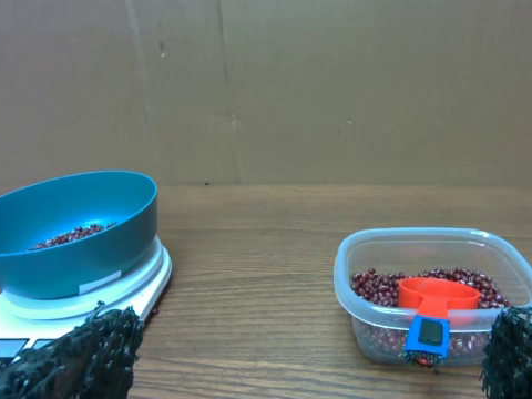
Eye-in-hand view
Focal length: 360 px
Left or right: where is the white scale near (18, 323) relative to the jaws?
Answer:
Left
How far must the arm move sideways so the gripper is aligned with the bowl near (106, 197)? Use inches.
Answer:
9.9 inches left
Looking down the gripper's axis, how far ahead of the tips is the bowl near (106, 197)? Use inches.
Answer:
12.2 inches
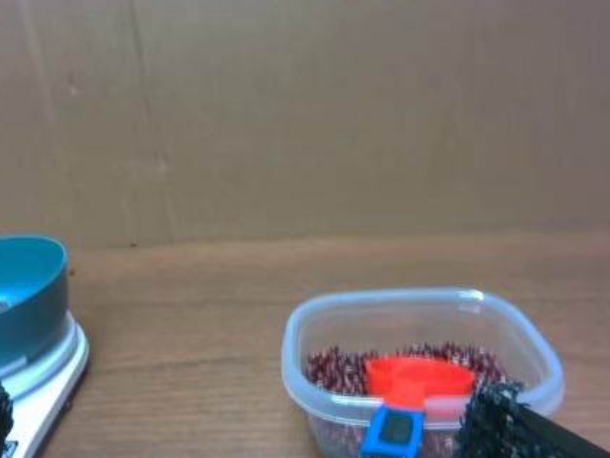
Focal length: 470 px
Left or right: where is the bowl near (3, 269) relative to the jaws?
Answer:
Left
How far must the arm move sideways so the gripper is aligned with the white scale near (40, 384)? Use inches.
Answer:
6.3 inches left
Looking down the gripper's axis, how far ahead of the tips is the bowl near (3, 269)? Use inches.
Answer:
12.9 inches
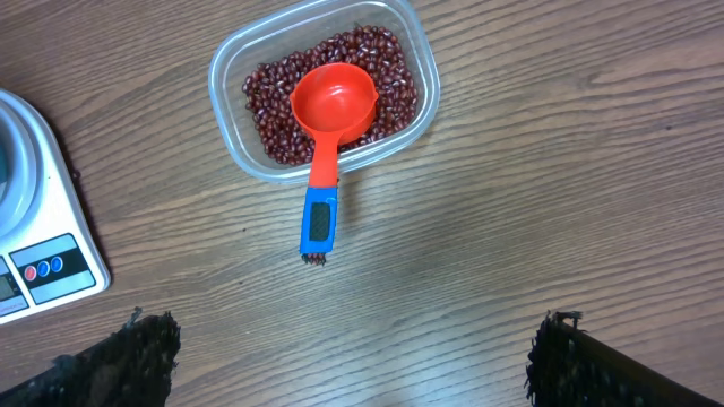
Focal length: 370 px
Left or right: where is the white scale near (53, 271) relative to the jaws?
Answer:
Left
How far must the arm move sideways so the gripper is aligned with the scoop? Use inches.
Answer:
0.9 inches left
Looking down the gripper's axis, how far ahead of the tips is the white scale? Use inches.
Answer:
8.3 inches
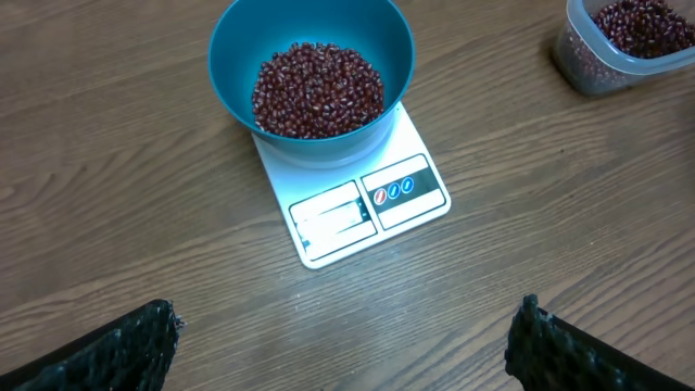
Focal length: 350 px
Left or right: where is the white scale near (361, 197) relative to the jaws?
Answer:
Right
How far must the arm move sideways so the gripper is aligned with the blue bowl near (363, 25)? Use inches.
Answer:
0.6 inches right
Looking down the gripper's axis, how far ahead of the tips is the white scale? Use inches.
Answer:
8.9 inches
